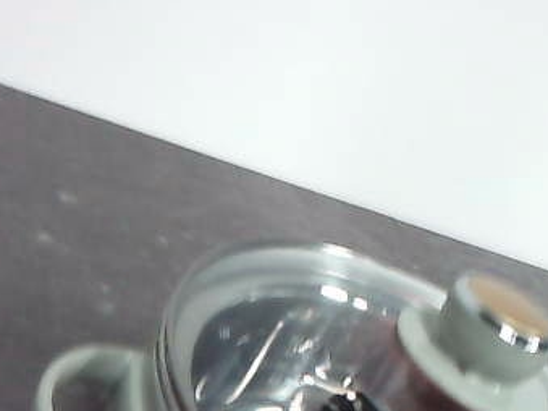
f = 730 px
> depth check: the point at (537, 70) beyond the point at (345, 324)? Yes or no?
yes
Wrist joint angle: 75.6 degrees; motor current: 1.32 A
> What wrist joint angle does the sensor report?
75.6 degrees
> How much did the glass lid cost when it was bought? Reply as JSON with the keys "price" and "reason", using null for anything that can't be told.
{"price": null, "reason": "A photo can't show what the lid cost."}
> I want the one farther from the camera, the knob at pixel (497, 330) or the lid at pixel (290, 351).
the lid
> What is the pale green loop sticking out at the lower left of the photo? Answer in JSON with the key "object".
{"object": "handle"}
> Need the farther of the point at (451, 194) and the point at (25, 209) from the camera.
the point at (451, 194)
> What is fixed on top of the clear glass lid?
A pale green knob
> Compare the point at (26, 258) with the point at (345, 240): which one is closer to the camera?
the point at (26, 258)
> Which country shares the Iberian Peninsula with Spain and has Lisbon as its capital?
Portugal shares the Iberian Peninsula with Spain and has Lisbon as its capital.
